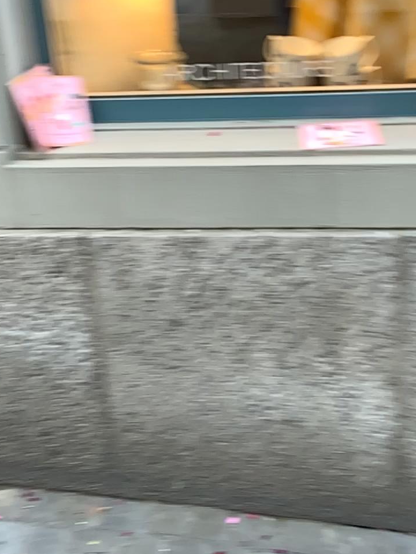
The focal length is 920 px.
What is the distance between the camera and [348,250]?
179cm

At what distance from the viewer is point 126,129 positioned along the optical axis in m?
1.87

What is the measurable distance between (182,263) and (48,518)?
68 centimetres

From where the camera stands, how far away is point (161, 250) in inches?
72.7

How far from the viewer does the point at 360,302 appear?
6.01ft

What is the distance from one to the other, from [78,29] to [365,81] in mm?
663

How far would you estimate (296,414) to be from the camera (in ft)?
6.50

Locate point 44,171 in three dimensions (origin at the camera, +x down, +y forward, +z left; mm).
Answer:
(-208, 1807, 324)

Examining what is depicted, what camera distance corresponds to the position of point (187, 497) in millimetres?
2119

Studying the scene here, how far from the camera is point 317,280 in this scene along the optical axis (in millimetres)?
1823

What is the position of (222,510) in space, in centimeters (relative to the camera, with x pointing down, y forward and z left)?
(52, 211, -3)

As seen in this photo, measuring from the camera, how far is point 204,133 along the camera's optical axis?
72.2 inches

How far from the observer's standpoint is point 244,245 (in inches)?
71.4

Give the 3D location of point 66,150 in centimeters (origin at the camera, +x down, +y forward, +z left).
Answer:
(-25, 180, 28)
